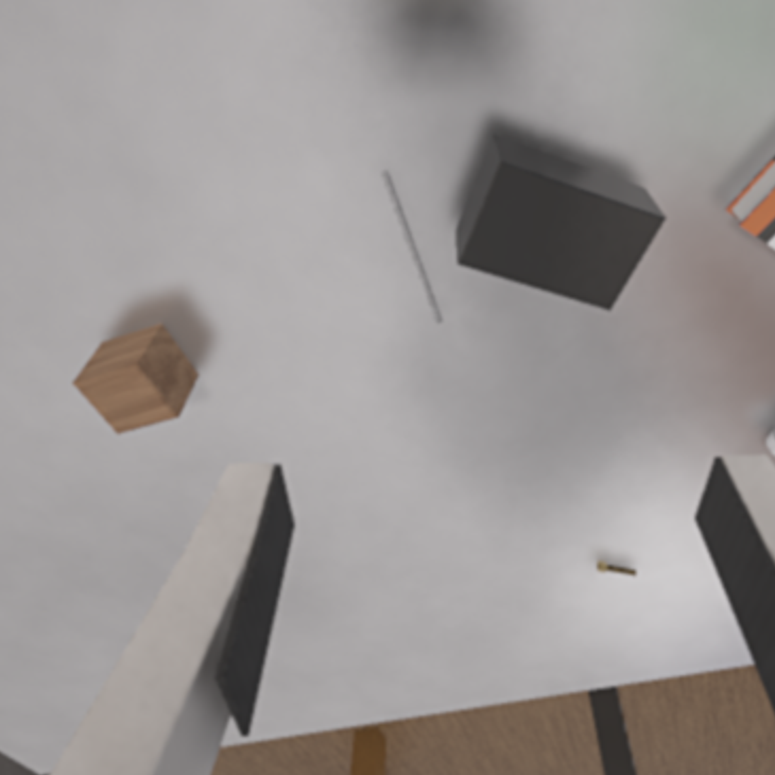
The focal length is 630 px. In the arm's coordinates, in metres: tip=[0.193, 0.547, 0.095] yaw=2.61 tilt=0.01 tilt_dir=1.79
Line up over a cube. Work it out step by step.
Cube: at (136, 379)
Where the gripper would land: (459, 148)
Offset right in the picture: about -0.156 m
Offset up in the picture: about -0.096 m
Picture right, in the arm's axes = (cos(yaw), sin(yaw)) = (cos(2.61), sin(2.61)) = (-0.862, 0.507)
Picture up, in the arm's axes = (-sin(yaw), cos(yaw)) = (-0.507, -0.862)
Move = offset right * picture right + offset up * picture up = -0.156 * (-0.862, 0.507) + (-0.096) * (-0.507, -0.862) = (0.183, 0.004) m
Target = tip + move = (0.193, 0.547) + (0.183, 0.004) = (0.376, 0.551) m
Length of the move = sqrt(0.183^2 + 0.004^2) = 0.183 m
Lined up before moving (within 0.02 m)? 0.183 >= 0.02, so no
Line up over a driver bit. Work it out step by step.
Driver bit: at (410, 245)
Where the gripper would land: (459, 148)
Offset right in the picture: about -0.023 m
Offset up in the picture: about -0.045 m
Picture right, in the arm's axes = (cos(yaw), sin(yaw)) = (cos(2.61), sin(2.61)) = (-0.862, 0.507)
Picture up, in the arm's axes = (-sin(yaw), cos(yaw)) = (-0.507, -0.862)
Move = offset right * picture right + offset up * picture up = -0.023 * (-0.862, 0.507) + (-0.045) * (-0.507, -0.862) = (0.043, 0.027) m
Target = tip + move = (0.193, 0.547) + (0.043, 0.027) = (0.236, 0.574) m
Length of the move = sqrt(0.043^2 + 0.027^2) = 0.051 m
Lined up before moving (within 0.02 m)? 0.051 >= 0.02, so no
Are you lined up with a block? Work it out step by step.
Block: at (555, 224)
Where the gripper would land: (459, 148)
Offset right in the picture: about 0.039 m
Offset up in the picture: about -0.020 m
Picture right, in the arm's axes = (cos(yaw), sin(yaw)) = (cos(2.61), sin(2.61)) = (-0.862, 0.507)
Picture up, in the arm's axes = (-sin(yaw), cos(yaw)) = (-0.507, -0.862)
Move = offset right * picture right + offset up * picture up = 0.039 * (-0.862, 0.507) + (-0.020) * (-0.507, -0.862) = (-0.023, 0.037) m
Target = tip + move = (0.193, 0.547) + (-0.023, 0.037) = (0.170, 0.584) m
Length of the move = sqrt((-0.023)^2 + 0.037^2) = 0.044 m
Lined up (within 0.02 m)? 0.044 >= 0.02, so no
